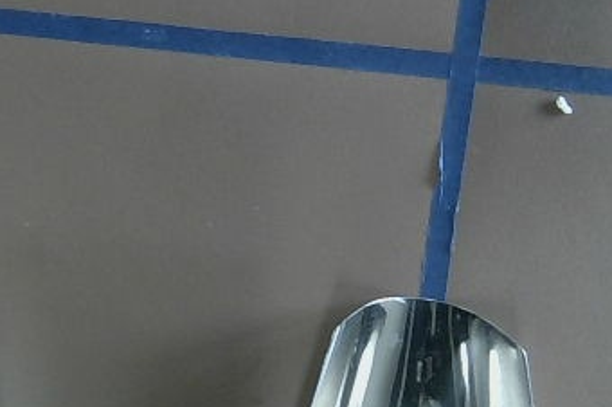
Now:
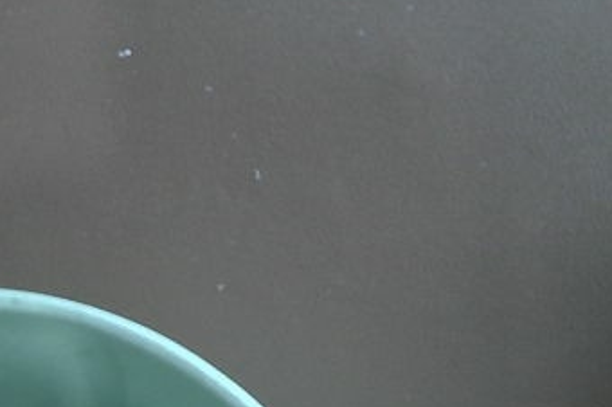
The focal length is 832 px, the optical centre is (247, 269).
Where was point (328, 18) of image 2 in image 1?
[7, 211]
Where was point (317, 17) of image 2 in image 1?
[1, 210]
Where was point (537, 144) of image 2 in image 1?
[106, 293]
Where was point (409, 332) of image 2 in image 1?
[32, 382]
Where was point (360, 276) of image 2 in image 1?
[10, 350]
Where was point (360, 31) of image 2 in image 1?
[23, 220]
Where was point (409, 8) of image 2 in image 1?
[49, 211]
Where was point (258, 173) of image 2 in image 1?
out of view
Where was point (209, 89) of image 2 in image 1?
out of view
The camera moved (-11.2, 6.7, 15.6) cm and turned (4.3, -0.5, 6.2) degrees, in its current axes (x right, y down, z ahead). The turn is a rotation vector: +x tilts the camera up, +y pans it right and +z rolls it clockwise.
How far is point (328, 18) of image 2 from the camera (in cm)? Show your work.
In image 1: (7, 211)
Lens distortion: small
Without the rotation = (7, 211) rotated by (-4.3, 0.5, -6.2) degrees = (14, 299)
Parallax in x = 14 - 328 = -314 px
Pixels from centre = 14 - 247 = -233 px
Depth = (focal length × move right - pixels from centre × move ahead) / parallax = (832 × (-11.2) - (-233) × 15.6) / (-314) = (-9318.4 - (-3634.8)) / (-314) = -5683.6 / (-314) = 18.1 cm
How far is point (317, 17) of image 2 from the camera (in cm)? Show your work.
In image 1: (1, 210)
Lens distortion: small
Without the rotation = (1, 210) rotated by (-4.3, 0.5, -6.2) degrees = (8, 299)
Parallax in x = 8 - 317 = -309 px
Pixels from centre = 8 - 247 = -239 px
Depth = (focal length × move right - pixels from centre × move ahead) / parallax = (832 × (-11.2) - (-239) × 15.6) / (-309) = (-9318.4 - (-3728.4)) / (-309) = -5590 / (-309) = 18.1 cm
